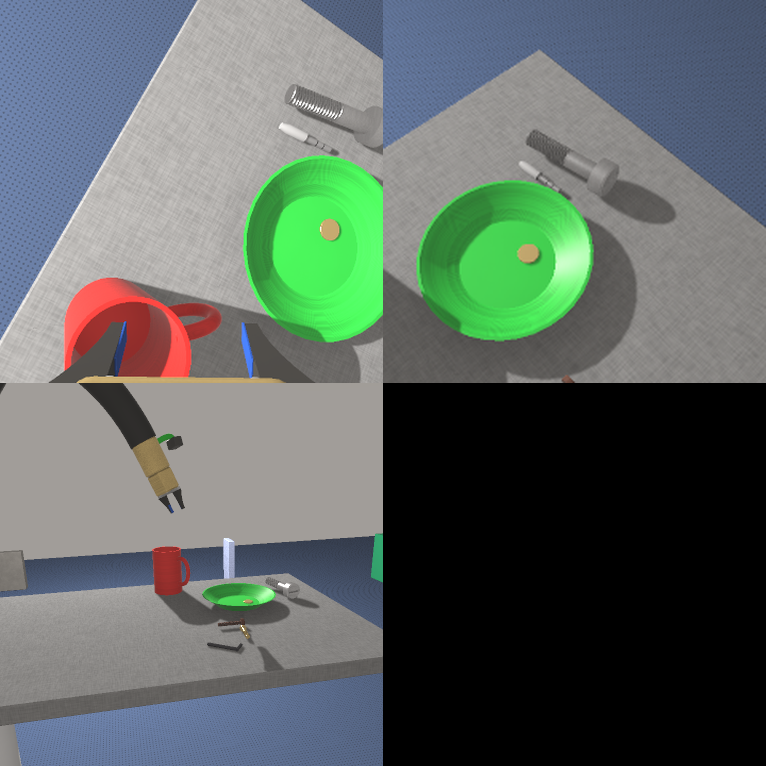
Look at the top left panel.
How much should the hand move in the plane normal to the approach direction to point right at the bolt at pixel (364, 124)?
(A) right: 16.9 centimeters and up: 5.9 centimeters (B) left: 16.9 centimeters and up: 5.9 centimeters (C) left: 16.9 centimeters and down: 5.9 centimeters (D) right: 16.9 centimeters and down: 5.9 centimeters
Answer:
A
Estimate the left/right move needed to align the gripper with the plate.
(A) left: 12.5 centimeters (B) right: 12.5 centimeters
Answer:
B
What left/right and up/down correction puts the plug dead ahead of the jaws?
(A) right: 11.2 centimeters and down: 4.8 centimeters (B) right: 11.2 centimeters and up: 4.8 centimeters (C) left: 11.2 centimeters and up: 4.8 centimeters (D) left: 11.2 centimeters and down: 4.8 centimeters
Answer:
B
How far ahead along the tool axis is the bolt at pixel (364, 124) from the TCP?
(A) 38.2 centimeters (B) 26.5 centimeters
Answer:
B
